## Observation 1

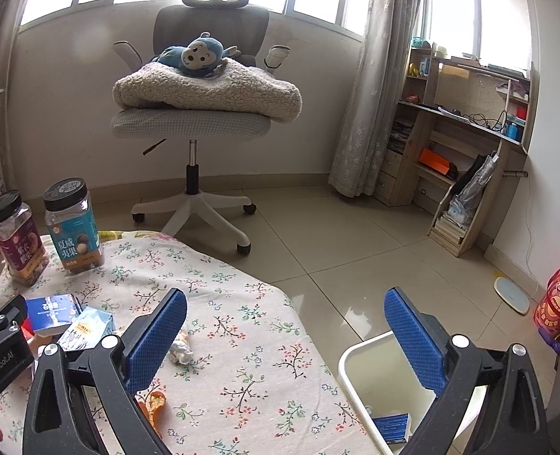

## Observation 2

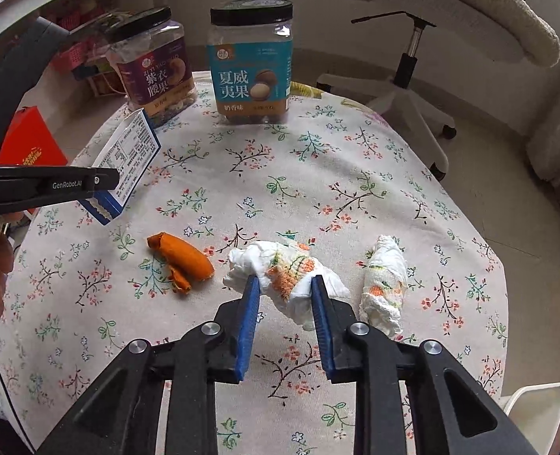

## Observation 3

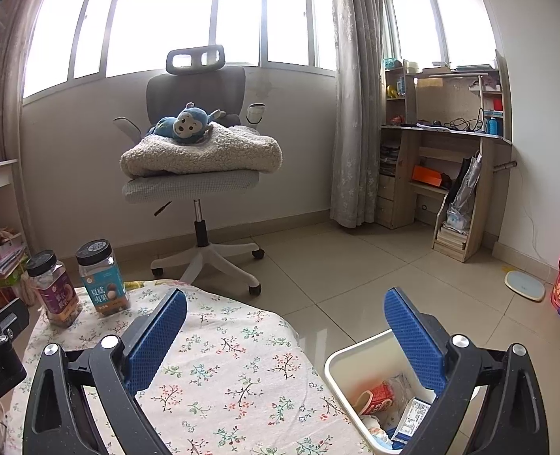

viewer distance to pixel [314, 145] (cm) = 155.9
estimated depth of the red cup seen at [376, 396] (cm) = 38.0
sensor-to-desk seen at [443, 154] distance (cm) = 132.4
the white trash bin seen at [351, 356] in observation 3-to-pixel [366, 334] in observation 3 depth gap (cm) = 35.5
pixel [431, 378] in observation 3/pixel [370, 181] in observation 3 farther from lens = pixel [370, 181] in observation 3
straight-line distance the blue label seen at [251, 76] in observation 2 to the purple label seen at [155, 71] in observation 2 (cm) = 13.2
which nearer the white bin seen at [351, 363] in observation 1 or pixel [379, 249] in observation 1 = white bin seen at [351, 363] in observation 1
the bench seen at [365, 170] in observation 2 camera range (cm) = 24.6
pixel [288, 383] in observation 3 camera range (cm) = 32.1
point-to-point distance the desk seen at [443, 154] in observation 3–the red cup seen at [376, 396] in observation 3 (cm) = 155.8
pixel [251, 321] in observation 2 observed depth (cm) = 9.2
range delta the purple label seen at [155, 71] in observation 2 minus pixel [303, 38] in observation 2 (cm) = -63.0
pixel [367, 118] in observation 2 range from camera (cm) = 31.7
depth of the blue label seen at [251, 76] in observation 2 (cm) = 23.3
